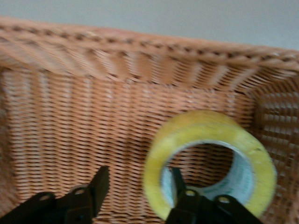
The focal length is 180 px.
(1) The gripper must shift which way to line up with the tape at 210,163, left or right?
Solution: right
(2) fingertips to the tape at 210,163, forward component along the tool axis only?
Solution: 1.8 inches
